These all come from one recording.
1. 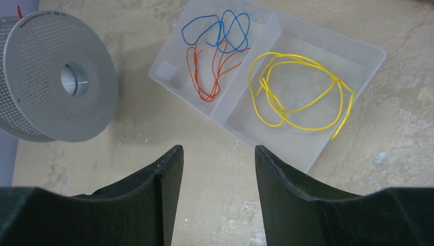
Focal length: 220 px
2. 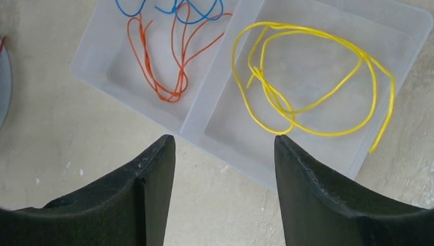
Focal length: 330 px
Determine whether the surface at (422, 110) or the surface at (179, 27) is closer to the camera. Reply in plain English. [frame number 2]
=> That's the surface at (422, 110).
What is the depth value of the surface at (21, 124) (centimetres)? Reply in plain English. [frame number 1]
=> It's roughly 30.9 cm from the lens.
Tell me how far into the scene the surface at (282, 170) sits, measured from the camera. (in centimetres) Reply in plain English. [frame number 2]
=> 12.8 cm, roughly.
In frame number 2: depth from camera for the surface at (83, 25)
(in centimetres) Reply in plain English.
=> Estimated at 40.5 cm.
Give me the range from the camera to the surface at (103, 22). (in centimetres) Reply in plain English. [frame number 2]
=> Its depth is about 34.4 cm.
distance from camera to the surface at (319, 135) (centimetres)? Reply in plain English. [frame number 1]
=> 30.1 cm, roughly.
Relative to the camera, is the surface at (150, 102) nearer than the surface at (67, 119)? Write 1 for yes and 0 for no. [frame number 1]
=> 0
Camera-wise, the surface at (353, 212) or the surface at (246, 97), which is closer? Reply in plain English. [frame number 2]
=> The surface at (353, 212) sits closer.
